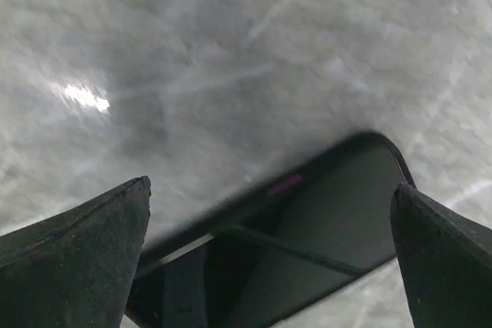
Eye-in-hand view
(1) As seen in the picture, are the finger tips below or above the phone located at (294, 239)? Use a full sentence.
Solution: In the picture, the finger tips are above the phone located at (294, 239).
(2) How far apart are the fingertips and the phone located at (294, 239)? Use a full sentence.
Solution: The straight-line distance between the gripper tips and the phone located at (294, 239) is 5.7 cm.
